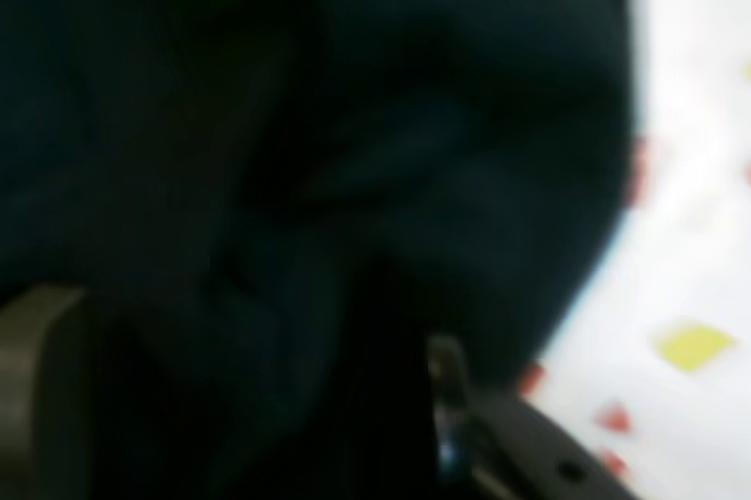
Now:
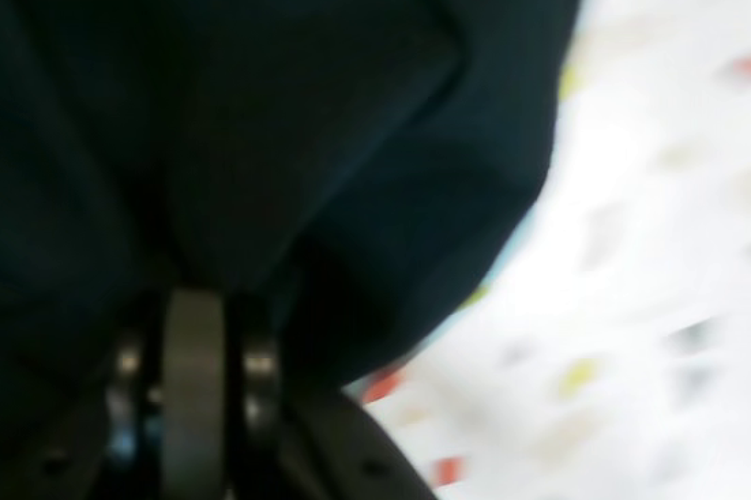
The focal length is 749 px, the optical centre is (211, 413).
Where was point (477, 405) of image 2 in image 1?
[738, 497]
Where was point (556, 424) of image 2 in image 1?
out of view
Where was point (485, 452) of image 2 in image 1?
out of view
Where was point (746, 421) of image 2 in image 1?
out of view
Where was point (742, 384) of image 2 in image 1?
out of view
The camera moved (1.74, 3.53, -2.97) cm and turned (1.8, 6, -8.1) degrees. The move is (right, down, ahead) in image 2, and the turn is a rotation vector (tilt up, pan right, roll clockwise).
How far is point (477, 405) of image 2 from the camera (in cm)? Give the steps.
In image 1: (738, 497)
Lens distortion: small
Corrected for the turn = (738, 497) rotated by (-1.8, -6, 8.1) degrees = (614, 579)
Disparity in y = 579 - 405 = 174 px
Pixels from centre = 579 - 413 = 166 px
Depth = (focal length * move down - pixels from centre * move ahead) / disparity = (749 * 3.53 - 166 * (-2.97)) / 174 = (2643.97 - (-493.02)) / 174 = 3136.99 / 174 = 18.0 cm
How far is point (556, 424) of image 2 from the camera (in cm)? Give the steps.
In image 1: out of view, so can't triangulate
Depth ~ 17.3 cm
